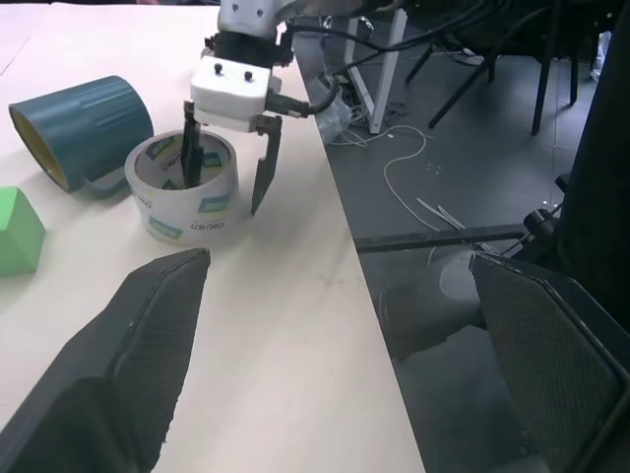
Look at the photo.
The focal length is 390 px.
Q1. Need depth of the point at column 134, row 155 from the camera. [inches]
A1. 12.8 in

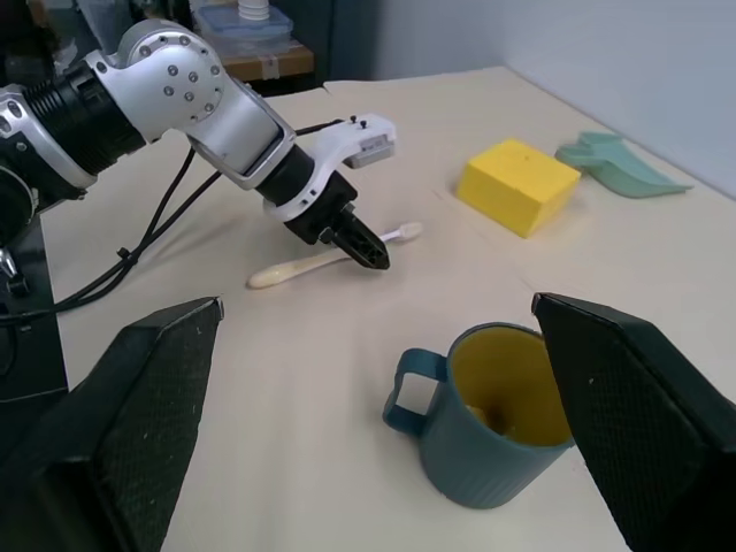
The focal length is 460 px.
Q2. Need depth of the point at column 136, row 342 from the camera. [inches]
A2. 2.8 in

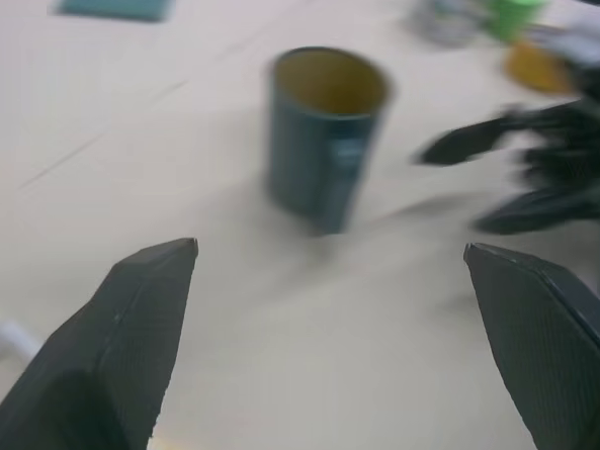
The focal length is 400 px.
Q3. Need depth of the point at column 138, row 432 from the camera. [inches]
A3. 2.6 in

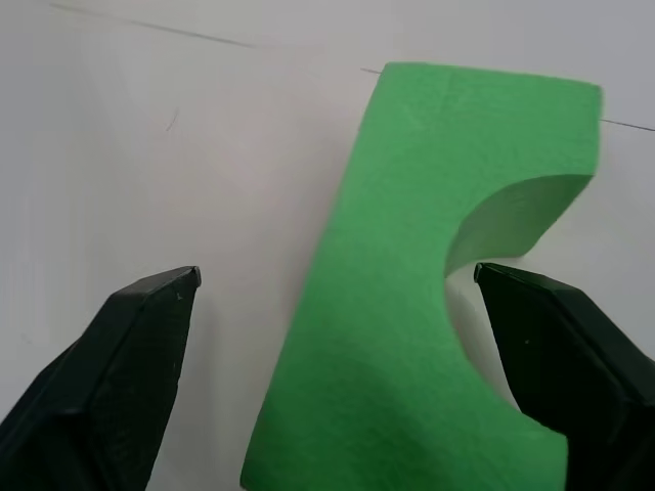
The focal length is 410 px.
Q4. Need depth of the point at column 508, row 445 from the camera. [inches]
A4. 2.4 in

